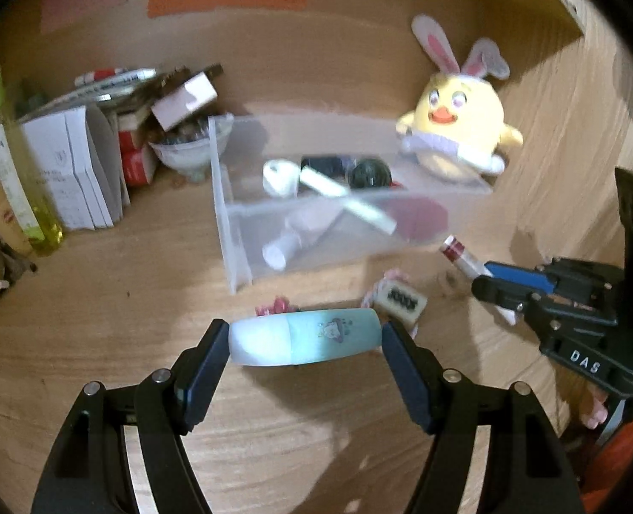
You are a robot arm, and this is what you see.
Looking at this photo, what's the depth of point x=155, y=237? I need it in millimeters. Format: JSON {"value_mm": 213}
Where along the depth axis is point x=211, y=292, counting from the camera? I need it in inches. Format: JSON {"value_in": 7.3}
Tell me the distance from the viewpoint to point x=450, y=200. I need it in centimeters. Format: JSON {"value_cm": 20.2}
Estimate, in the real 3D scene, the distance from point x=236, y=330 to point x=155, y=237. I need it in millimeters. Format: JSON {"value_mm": 164}
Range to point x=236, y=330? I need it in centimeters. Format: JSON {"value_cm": 11.0}
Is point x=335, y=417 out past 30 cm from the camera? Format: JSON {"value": false}
